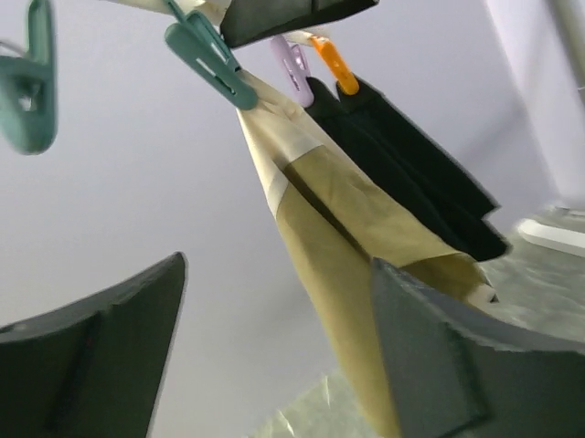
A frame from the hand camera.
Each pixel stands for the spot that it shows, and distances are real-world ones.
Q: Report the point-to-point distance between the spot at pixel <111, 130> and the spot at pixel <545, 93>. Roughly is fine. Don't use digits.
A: sixty-five centimetres
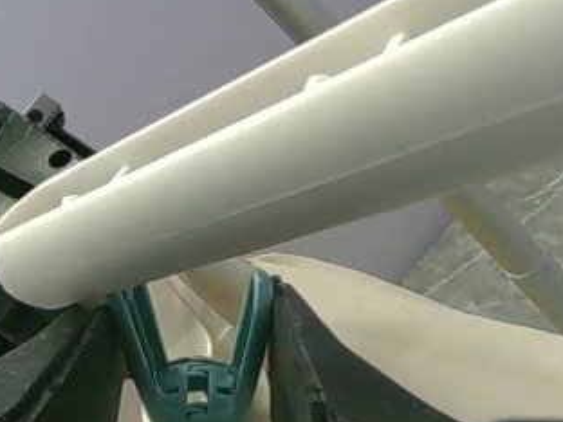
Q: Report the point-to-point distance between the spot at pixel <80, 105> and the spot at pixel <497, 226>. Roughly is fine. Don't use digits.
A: fifty-two centimetres
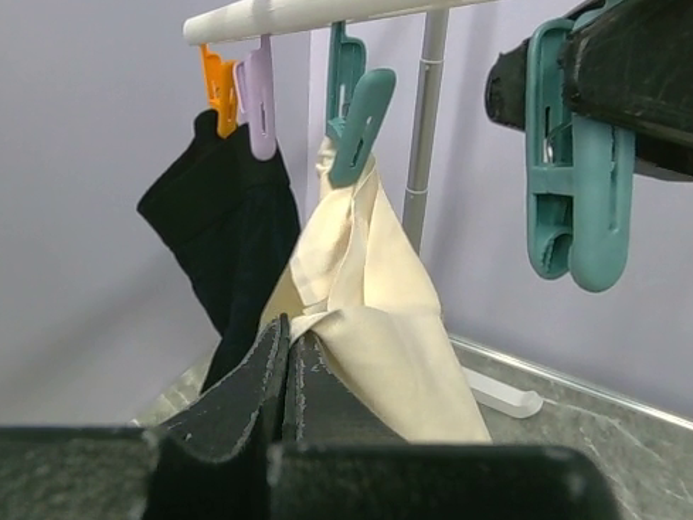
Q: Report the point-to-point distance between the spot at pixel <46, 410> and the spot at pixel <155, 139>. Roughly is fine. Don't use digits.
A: twenty-nine centimetres
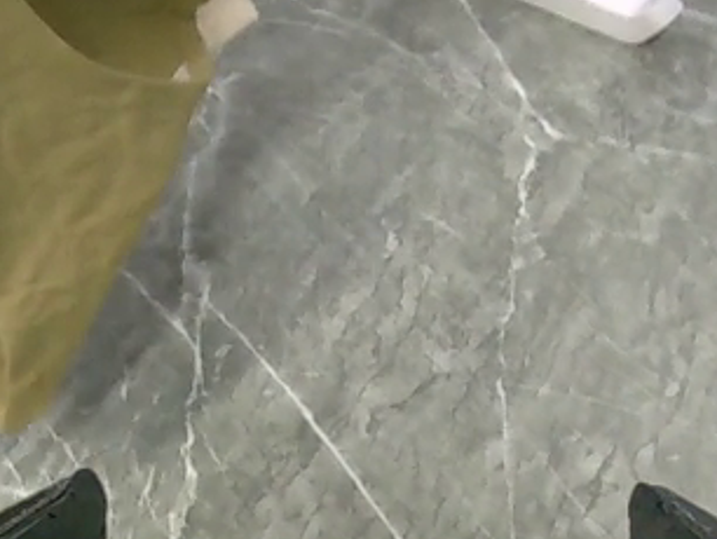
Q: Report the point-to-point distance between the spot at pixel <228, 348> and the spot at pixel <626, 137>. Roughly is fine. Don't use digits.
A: twenty-six centimetres
